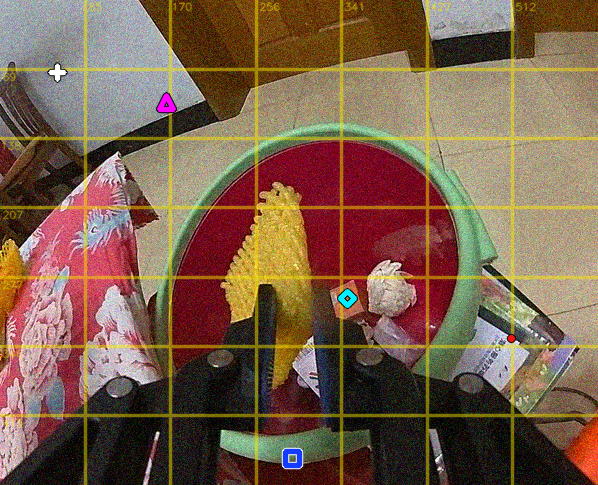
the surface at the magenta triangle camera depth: 1.403 m.
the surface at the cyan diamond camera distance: 0.403 m.
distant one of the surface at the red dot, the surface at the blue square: The surface at the red dot.
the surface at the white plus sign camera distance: 1.211 m.
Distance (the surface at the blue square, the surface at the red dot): 0.318 m.
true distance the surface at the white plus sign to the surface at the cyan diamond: 1.809 m.
